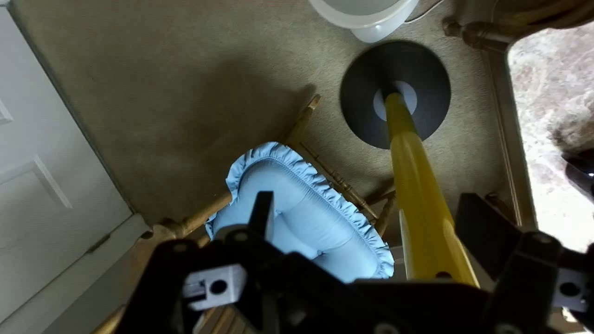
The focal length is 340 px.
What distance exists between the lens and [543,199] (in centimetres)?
62.1

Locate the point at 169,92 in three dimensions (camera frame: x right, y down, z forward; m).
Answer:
(-0.491, -0.286, 1.282)

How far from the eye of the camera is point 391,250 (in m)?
1.40

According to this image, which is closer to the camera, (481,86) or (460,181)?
(481,86)

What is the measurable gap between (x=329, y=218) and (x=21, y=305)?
1.00 meters

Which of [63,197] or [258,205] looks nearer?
[258,205]

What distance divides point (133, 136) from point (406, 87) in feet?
3.52

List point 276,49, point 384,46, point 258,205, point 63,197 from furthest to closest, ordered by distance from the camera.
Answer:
point 63,197
point 276,49
point 384,46
point 258,205

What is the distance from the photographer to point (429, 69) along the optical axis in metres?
1.06

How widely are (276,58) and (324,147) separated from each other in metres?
0.35

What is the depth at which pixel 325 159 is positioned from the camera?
49.85 inches

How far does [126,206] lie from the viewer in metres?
1.52

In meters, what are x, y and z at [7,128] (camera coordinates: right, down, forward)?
(-0.983, -0.135, 1.146)

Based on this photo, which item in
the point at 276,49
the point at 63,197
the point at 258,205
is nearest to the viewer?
the point at 258,205

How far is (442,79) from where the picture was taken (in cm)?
107.0

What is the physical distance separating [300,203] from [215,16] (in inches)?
28.41

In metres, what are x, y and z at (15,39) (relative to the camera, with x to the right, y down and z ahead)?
(-1.042, -0.472, 1.248)

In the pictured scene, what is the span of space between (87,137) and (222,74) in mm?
689

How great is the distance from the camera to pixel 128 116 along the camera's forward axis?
135.9cm

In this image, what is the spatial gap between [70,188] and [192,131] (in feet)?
1.66

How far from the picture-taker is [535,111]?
56.3 centimetres

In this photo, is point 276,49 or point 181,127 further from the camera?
point 181,127

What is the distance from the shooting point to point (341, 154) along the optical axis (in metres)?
1.25
